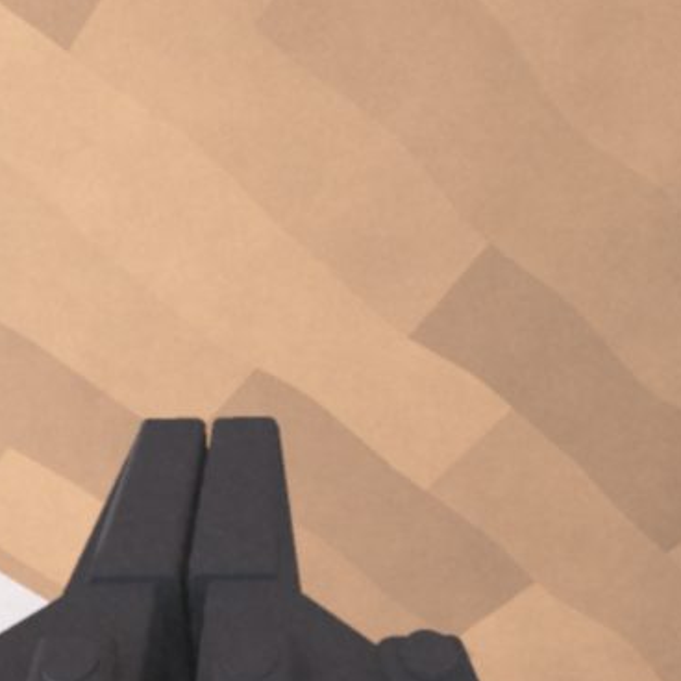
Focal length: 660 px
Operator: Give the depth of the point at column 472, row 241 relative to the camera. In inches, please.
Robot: I'd estimate 9.7 inches.
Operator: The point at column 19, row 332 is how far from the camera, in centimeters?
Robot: The point at column 19, row 332 sits about 24.7 centimeters away.
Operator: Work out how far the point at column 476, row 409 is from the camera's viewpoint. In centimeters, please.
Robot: Around 27.1 centimeters.
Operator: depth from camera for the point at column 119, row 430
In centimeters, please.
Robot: Roughly 26.4 centimeters.
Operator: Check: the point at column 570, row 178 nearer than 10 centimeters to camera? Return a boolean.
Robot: False
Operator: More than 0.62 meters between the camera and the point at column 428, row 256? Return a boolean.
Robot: False
